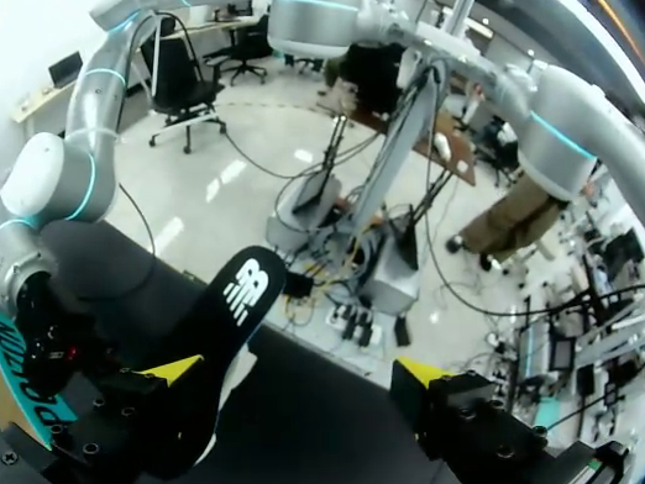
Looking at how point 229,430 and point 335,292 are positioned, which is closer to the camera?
point 229,430

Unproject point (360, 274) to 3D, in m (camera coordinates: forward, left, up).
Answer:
(1.258, -0.185, -0.158)

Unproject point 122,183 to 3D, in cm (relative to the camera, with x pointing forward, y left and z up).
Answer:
(147.4, 144.6, 46.8)

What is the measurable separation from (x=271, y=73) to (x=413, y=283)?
10.999 ft

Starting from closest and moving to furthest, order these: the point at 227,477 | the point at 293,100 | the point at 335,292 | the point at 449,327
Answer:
the point at 227,477 → the point at 335,292 → the point at 449,327 → the point at 293,100

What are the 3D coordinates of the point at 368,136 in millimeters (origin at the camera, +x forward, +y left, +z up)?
(2554, -496, 1107)

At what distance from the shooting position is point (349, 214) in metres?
1.171

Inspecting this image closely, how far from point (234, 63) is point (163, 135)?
6.084 feet

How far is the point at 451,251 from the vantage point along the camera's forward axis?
1812mm

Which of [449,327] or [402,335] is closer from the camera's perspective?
[402,335]

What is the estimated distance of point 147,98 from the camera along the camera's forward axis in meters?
2.212

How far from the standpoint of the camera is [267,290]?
23.5cm

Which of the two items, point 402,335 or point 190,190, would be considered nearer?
point 402,335

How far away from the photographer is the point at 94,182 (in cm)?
24.1

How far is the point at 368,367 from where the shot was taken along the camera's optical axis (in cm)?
109.6

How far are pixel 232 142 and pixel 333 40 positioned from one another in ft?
6.198

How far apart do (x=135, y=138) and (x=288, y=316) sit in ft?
6.828

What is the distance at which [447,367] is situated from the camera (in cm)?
126.8

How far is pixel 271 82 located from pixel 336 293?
2.887 m

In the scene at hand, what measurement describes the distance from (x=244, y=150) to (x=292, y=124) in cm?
63.5

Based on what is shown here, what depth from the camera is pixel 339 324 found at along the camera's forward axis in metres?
1.147

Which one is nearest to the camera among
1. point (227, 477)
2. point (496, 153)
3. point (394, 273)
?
point (227, 477)

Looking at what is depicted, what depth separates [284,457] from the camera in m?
0.327
